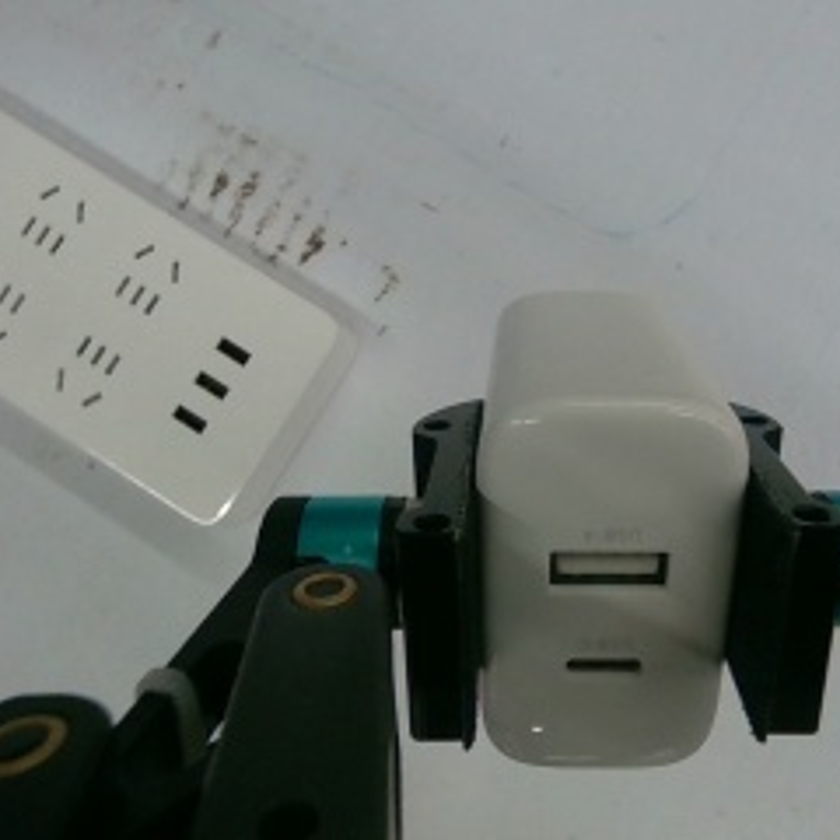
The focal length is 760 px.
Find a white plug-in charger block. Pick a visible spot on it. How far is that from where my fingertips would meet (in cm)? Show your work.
Where the fingertips would meet: pixel (569, 463), depth ≈ 11.2 cm
White plug-in charger block: pixel (610, 470), depth ≈ 8.6 cm
Ahead = object depth - fingertip depth = 8.6 - 11.2 = -2.6 cm
Right of the fingertips ≈ 0.3 cm
Down from the fingertips ≈ -0.1 cm
Total distance = sqrt(ahead^2 + right^2 + down^2) = sqrt((-2.6)^2 + 0.3^2 + (-0.1)^2) = 2.6 cm
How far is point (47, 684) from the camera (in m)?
0.290
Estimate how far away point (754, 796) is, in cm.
28.0
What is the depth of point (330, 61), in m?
0.307
